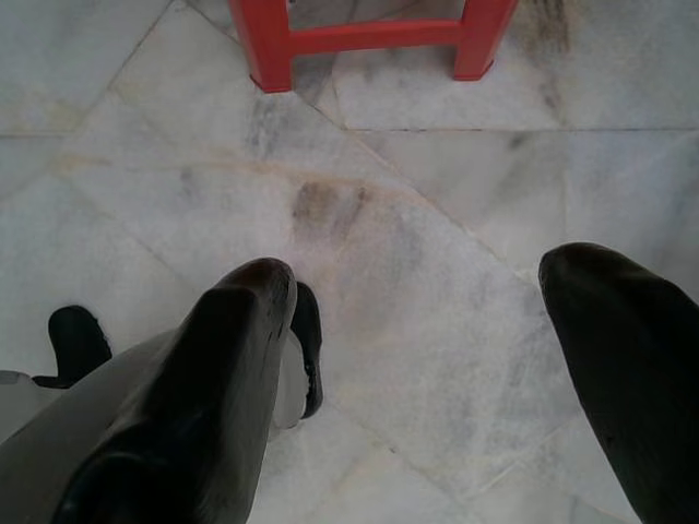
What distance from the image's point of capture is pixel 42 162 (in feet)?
2.116

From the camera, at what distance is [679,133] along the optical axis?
24.74 inches

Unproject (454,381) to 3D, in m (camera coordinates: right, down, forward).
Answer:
(0.151, 0.179, 0.640)

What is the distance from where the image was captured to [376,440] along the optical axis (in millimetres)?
646

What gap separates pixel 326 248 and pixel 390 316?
0.134 m

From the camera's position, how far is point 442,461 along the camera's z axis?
25.46 inches

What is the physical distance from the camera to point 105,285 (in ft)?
2.129

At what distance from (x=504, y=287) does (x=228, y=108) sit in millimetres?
469

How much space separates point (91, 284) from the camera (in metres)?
0.650

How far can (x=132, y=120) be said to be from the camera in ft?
2.089

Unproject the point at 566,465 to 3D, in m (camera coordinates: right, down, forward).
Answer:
(0.316, 0.305, 0.647)

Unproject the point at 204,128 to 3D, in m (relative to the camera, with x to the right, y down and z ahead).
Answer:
(-0.209, -0.186, 0.633)

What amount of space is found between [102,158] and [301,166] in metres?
0.293

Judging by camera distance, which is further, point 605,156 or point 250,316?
point 605,156

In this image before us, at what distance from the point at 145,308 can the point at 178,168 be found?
0.210m

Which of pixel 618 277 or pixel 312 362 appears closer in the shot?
pixel 618 277

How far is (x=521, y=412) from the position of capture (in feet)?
2.106

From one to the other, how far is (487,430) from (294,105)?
1.788 feet

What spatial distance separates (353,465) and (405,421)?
101 mm

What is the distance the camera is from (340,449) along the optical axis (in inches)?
25.51

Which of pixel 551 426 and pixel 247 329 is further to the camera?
pixel 551 426
